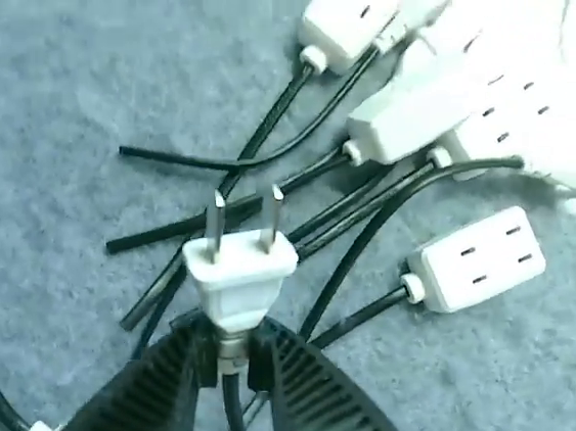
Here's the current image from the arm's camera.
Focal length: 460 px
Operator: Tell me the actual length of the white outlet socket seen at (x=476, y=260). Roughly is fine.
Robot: Taking its longest dimension, the white outlet socket seen at (x=476, y=260) measures about 0.05 m.
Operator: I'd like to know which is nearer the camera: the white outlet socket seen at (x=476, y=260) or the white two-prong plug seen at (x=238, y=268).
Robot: Of the white outlet socket seen at (x=476, y=260) and the white two-prong plug seen at (x=238, y=268), the one in front from the camera's view is the white two-prong plug.
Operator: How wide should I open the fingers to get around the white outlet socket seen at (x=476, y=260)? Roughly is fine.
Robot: The breadth of the white outlet socket seen at (x=476, y=260) is about 0.03 m.
